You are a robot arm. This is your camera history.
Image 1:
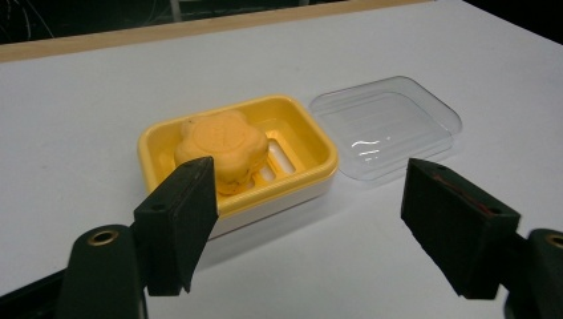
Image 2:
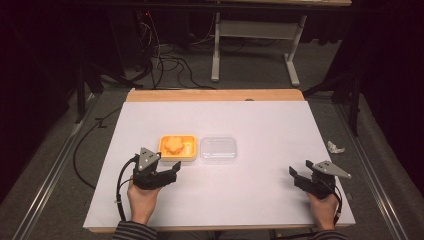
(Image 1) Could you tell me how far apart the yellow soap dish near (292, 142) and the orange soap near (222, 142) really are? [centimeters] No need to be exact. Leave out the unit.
7
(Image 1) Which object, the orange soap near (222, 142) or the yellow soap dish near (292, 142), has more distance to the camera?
yellow soap dish
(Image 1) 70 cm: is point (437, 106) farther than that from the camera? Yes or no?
No.
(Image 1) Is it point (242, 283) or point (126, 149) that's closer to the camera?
point (242, 283)
